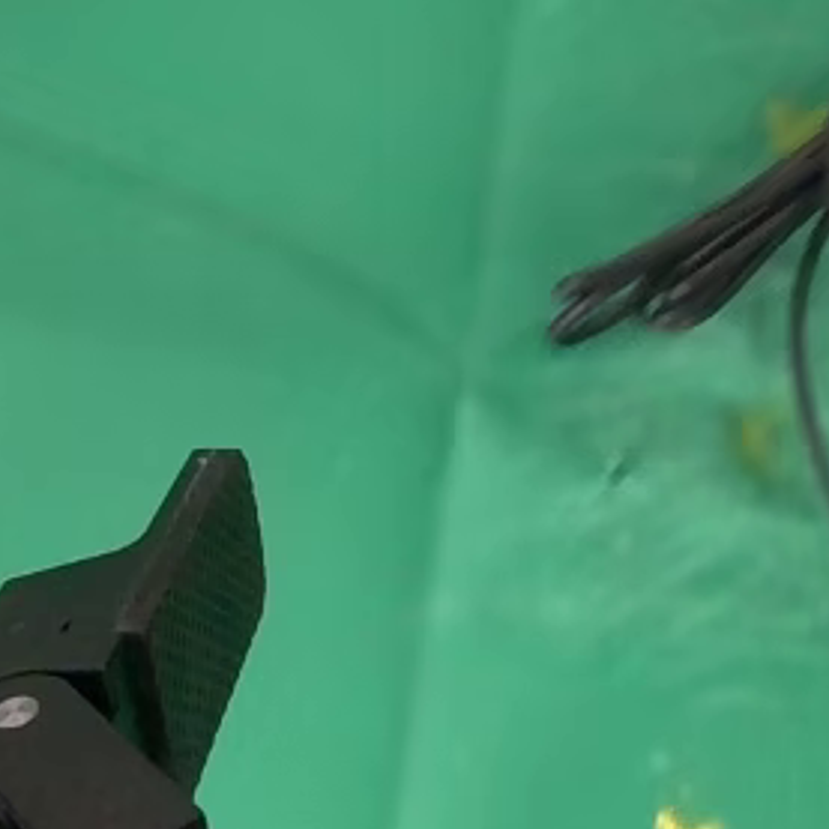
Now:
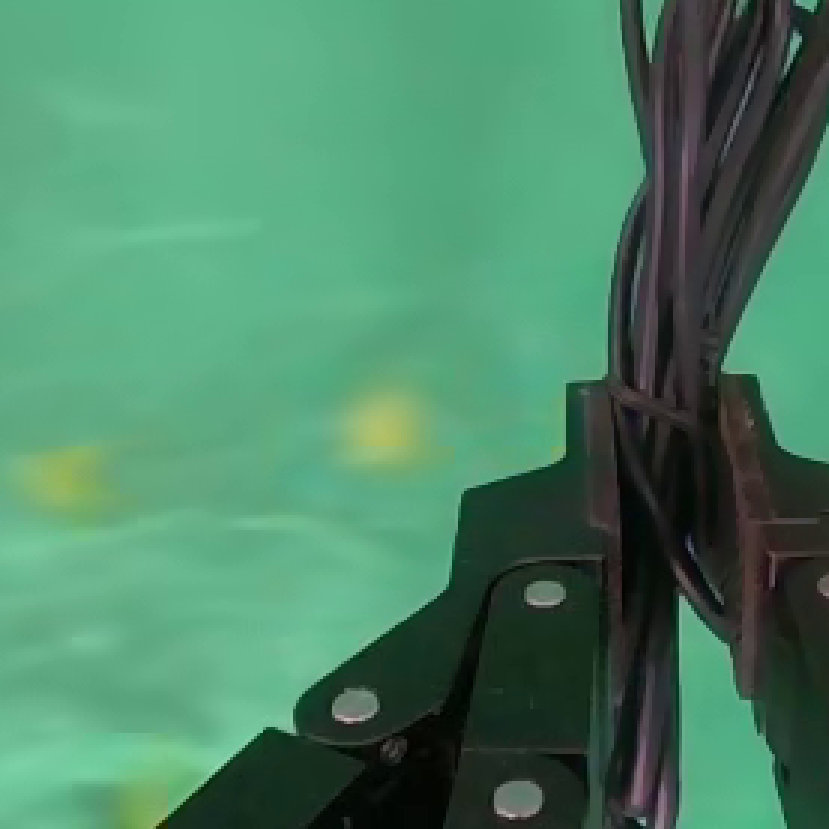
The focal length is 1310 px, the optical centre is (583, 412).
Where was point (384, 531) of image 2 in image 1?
out of view
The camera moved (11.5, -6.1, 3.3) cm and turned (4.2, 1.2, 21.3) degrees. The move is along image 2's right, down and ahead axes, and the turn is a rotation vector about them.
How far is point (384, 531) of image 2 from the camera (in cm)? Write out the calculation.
Match in image 1: out of view, so can't triangulate
Depth ≈ 24.8 cm
